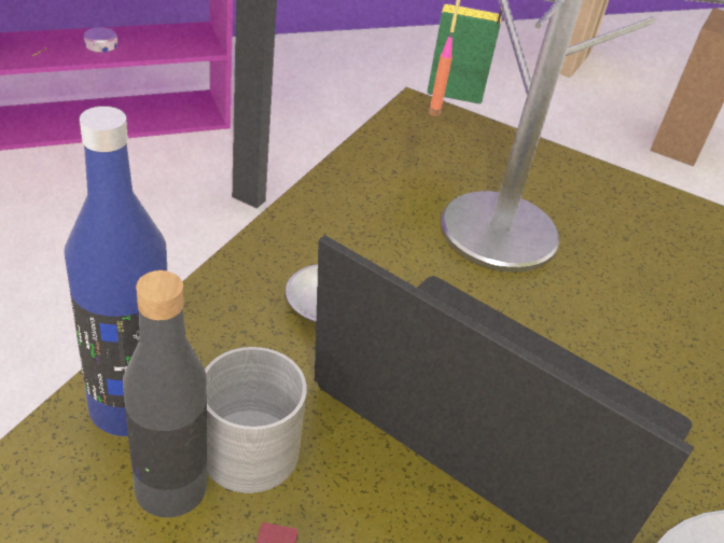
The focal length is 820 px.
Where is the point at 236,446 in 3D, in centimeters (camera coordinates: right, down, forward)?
(-10.0, 13.9, 65.4)

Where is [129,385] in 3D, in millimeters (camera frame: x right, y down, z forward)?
(-165, 81, 581)

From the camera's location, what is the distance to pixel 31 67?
6.863ft

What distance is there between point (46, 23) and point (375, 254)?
2.081 meters

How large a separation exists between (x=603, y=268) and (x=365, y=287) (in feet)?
1.442

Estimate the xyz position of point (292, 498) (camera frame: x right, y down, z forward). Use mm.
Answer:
(-59, 192, 697)

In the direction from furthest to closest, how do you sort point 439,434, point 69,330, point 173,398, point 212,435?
point 69,330
point 439,434
point 212,435
point 173,398

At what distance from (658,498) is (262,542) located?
0.961ft

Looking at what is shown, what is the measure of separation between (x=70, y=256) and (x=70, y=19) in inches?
89.63

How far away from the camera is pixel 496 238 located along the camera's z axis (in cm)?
97.7

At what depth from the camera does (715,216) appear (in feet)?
3.589

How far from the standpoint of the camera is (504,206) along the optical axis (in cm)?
96.4

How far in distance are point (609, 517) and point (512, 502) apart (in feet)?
0.305

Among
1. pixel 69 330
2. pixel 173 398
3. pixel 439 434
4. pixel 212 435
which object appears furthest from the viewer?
pixel 69 330

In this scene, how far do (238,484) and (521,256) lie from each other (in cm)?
44.0

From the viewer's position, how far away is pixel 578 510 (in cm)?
64.3

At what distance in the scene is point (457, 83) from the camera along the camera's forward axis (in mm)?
1062

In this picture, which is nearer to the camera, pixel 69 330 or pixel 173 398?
pixel 173 398

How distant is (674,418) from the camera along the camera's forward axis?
0.802 m

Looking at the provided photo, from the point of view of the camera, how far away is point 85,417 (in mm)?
732

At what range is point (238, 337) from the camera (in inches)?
32.55

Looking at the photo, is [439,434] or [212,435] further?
[439,434]
